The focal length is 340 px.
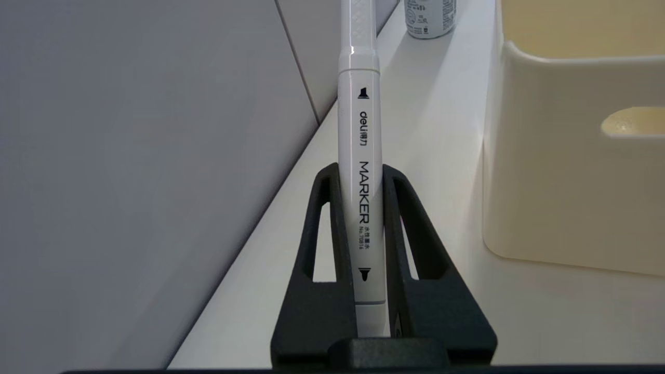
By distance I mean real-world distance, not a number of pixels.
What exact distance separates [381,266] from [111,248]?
13.3cm

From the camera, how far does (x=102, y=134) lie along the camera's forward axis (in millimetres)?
148

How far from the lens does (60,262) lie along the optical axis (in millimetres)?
142

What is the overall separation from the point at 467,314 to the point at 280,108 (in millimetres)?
220

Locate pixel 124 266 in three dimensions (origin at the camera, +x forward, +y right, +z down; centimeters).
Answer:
(16.7, -10.7, 3.8)

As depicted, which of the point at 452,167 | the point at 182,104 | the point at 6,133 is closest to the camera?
the point at 6,133

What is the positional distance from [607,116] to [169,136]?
0.189 meters

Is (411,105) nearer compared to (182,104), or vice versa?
(182,104)

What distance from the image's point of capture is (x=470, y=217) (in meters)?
0.211

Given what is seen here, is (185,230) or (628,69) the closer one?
(628,69)

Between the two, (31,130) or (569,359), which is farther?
(569,359)

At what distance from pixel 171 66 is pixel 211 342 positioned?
16.0cm

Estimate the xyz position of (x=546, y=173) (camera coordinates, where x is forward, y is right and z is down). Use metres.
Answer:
(0.128, 0.081, -0.007)

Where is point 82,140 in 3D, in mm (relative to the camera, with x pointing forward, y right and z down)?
(142, -109, -22)

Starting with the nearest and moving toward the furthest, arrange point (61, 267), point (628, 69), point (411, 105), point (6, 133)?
point (628, 69) → point (6, 133) → point (61, 267) → point (411, 105)

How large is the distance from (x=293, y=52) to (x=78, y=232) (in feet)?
0.617

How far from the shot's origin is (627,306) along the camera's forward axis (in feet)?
0.524

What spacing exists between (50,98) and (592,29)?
12.02 inches

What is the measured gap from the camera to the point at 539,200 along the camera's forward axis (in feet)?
0.464

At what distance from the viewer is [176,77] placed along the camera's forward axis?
0.578ft

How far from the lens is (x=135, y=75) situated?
157 millimetres

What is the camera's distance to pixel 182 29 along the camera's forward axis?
0.174m

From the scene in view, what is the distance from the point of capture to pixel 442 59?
322mm
